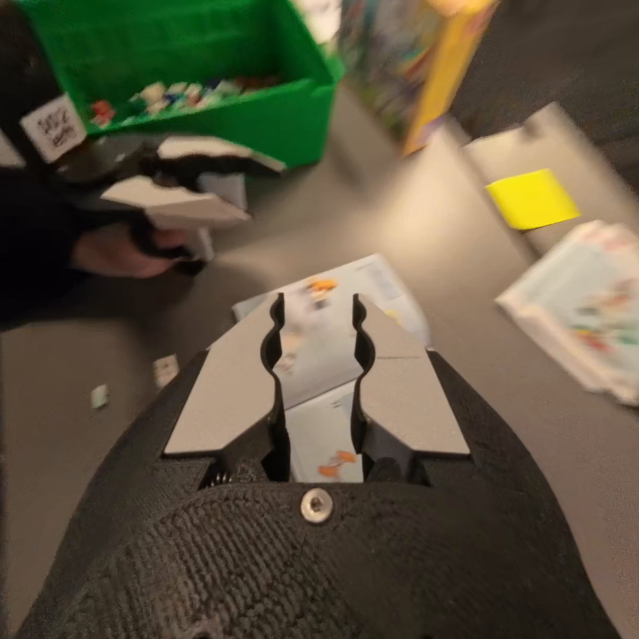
* **distance camera to the surface at (x=339, y=407):** 25.7 cm
* **the yellow box at (x=432, y=69) camera depth:** 27.2 cm
* **farther object (the surface at (x=430, y=371) | the yellow note at (x=532, y=198)):** the yellow note at (x=532, y=198)
* **z offset the grey desk at (x=345, y=214) from the surface at (x=196, y=223):** 16.3 cm
* **the surface at (x=491, y=160) depth (from camera):** 36.9 cm
* **excess range of the surface at (x=61, y=470) relative to the surface at (x=219, y=416):** 16.6 cm
* **depth to the surface at (x=634, y=72):** 167.1 cm
